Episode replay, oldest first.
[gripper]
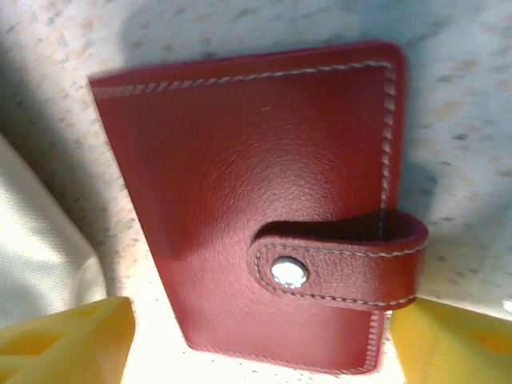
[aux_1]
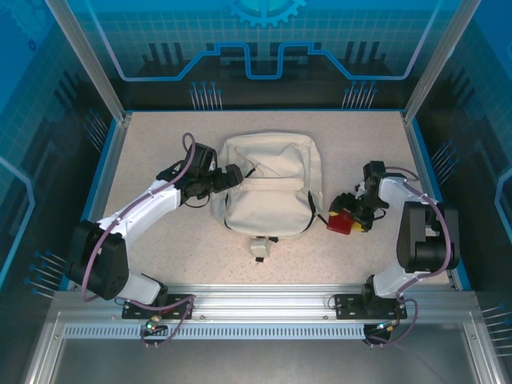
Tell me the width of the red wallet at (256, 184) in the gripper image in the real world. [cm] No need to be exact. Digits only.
7
